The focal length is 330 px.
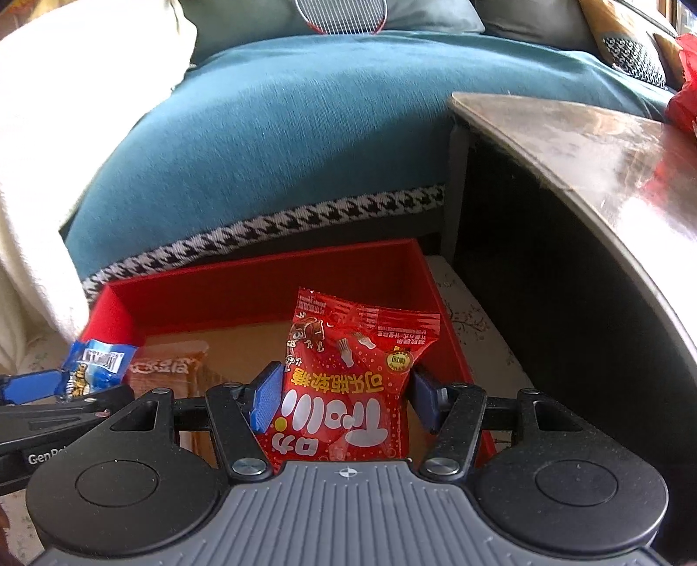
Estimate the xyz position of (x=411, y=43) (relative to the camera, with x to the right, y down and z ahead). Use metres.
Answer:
(0.102, -0.388, 0.417)

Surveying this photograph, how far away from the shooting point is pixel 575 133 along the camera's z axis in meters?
0.18

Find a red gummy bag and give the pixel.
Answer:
(349,384)

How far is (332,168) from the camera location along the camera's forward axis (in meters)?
0.24

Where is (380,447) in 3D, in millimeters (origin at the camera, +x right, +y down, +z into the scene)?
(12, 62, 112)

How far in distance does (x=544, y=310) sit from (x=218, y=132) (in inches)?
10.54

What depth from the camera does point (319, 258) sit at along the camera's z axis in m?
0.25

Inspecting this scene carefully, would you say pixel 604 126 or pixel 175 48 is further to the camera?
pixel 175 48

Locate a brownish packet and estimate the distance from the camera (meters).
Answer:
(167, 364), 0.234 meters

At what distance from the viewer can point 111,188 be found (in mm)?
210

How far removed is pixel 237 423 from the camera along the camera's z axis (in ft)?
0.23

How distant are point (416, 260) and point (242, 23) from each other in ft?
2.11

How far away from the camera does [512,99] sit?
216 millimetres

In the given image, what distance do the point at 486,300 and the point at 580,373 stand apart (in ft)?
0.42

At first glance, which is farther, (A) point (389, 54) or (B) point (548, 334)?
(A) point (389, 54)

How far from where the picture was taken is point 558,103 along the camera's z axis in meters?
0.23

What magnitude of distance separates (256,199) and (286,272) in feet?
0.21

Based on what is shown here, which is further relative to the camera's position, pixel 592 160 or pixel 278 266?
pixel 278 266

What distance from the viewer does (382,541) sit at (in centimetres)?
3.8
